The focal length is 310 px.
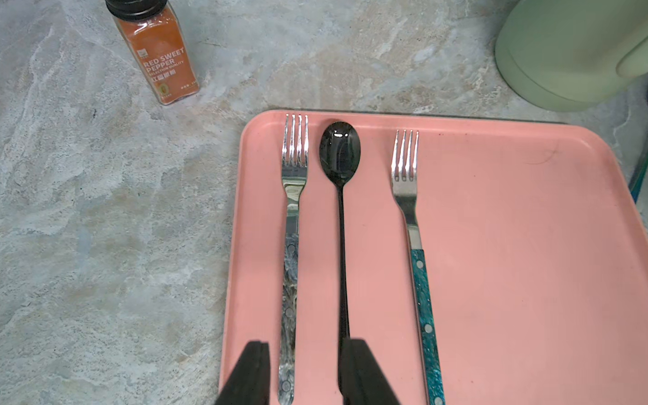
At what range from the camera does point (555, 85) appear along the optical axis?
32.1 cm

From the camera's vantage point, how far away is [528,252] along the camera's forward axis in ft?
0.960

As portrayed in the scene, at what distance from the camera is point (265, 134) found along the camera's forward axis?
292 mm

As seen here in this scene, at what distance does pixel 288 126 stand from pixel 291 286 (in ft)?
0.462

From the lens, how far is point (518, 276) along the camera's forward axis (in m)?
0.284

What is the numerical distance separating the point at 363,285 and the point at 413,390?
0.255 feet

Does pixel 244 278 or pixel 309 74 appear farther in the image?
pixel 309 74

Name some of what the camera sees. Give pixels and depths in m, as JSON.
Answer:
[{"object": "grey-handled fork", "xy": [295, 168], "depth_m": 0.282}, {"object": "teal-handled fork", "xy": [407, 168], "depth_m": 0.299}, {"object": "black spoon", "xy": [339, 149], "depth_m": 0.280}]

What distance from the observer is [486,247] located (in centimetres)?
28.8

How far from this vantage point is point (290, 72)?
0.323m

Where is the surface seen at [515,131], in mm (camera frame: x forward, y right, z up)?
(332, 203, 72)

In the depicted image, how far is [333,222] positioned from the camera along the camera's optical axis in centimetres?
27.4

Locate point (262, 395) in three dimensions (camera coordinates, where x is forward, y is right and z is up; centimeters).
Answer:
(8.4, -1.7, -4.7)

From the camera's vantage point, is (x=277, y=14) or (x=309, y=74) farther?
(x=277, y=14)

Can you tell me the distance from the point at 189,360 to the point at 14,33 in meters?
0.362

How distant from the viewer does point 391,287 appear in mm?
265

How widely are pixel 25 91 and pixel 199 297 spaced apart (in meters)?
0.259

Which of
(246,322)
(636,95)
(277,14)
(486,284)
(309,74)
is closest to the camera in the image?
(246,322)
